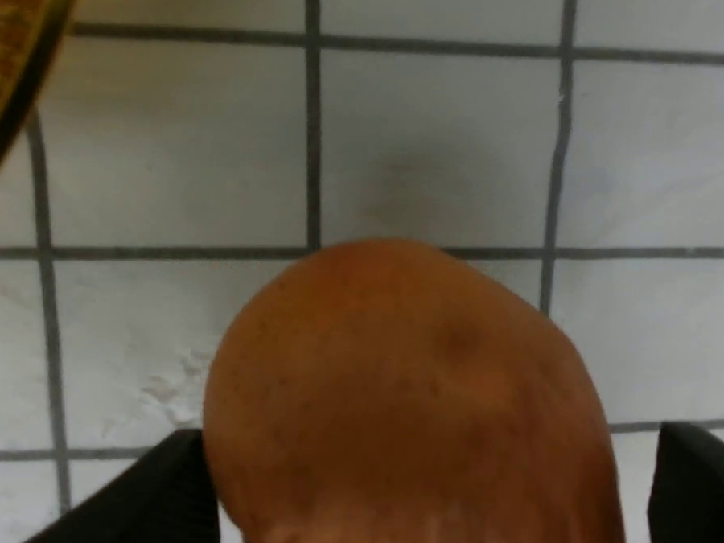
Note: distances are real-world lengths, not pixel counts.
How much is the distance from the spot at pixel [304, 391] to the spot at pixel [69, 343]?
Approximately 6.9 centimeters.
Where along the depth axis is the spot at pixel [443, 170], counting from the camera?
Approximately 14.9 centimeters.
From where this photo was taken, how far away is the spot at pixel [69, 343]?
Approximately 14.4 centimeters.
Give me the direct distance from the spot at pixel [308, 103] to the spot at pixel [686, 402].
Approximately 11.3 centimeters.
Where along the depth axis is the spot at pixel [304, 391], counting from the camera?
Approximately 9.5 centimeters.
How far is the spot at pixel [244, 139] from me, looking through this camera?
Approximately 14.1 centimeters.
